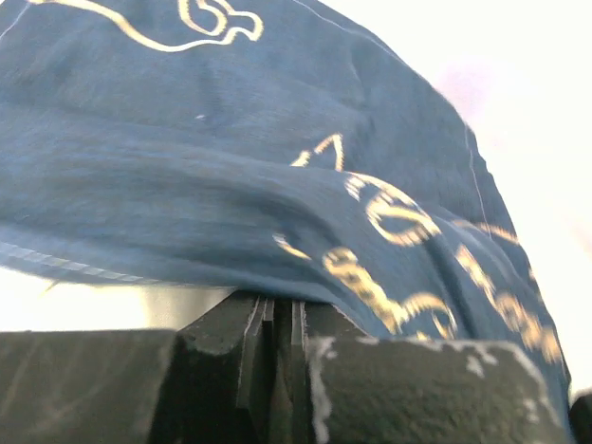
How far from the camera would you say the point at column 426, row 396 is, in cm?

about 3.1 centimeters

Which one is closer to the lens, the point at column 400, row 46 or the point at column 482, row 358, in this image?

the point at column 482, row 358

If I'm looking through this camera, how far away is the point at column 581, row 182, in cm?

about 40.7 centimeters

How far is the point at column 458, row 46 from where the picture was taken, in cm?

about 40.7 centimeters

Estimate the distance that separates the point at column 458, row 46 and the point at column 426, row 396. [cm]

about 46.1 centimeters

